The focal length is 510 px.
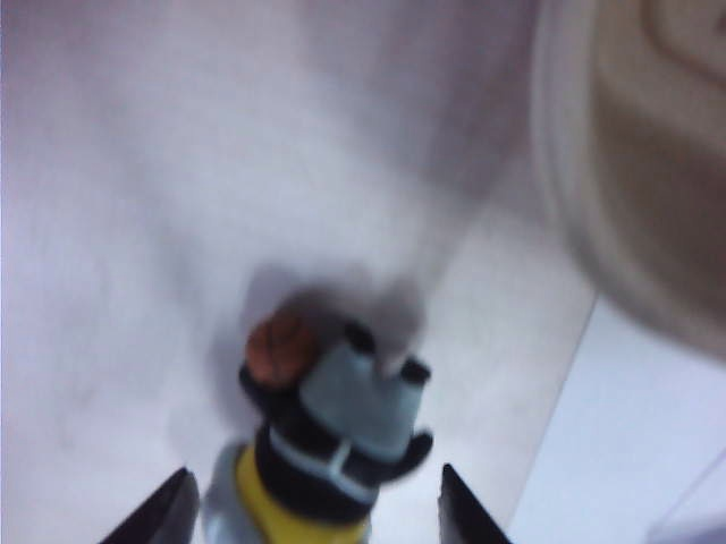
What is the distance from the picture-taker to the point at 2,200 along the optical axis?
110 millimetres

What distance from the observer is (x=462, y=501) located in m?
0.09

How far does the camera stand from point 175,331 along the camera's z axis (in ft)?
0.41

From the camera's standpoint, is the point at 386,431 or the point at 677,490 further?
the point at 677,490

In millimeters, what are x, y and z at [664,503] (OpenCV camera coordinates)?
(87, 69, 153)

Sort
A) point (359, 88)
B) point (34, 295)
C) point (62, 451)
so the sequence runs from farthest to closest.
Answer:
1. point (62, 451)
2. point (34, 295)
3. point (359, 88)

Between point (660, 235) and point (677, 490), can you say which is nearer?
point (660, 235)

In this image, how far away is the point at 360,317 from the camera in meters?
0.12

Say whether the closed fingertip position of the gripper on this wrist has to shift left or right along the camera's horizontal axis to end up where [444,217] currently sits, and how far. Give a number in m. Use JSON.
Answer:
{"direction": "right", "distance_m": 0.025}

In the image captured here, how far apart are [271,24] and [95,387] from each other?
9.9cm

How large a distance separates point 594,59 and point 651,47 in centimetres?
1.0

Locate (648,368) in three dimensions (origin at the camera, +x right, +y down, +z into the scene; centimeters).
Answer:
(7.0, 2.5, 12.9)

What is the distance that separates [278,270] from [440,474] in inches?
3.06

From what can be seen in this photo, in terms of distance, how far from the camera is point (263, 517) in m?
0.11

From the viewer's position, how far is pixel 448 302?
0.12m

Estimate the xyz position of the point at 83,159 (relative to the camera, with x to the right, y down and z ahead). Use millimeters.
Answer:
(-58, -23, 105)

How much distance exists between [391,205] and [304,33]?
37 millimetres

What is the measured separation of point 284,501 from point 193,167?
0.07m

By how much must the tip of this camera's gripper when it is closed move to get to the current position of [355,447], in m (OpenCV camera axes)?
(0.006, -0.001, 0.011)

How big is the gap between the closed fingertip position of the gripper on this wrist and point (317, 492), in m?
0.02

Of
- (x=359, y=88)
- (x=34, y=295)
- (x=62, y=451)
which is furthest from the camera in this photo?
(x=62, y=451)

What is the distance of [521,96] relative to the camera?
0.325ft

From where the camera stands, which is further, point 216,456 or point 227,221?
point 216,456

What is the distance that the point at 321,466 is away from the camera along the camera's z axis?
0.350 ft

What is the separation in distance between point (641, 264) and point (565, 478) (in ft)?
0.23

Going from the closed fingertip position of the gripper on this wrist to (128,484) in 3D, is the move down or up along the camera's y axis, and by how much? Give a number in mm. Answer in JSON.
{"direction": "down", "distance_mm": 25}

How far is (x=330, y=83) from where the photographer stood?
0.10 meters
